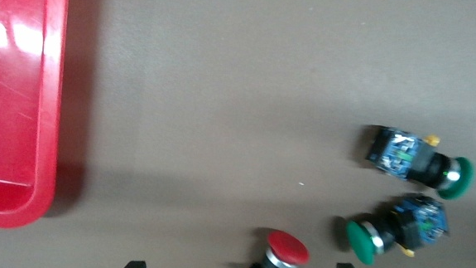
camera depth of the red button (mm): 263
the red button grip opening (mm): 37
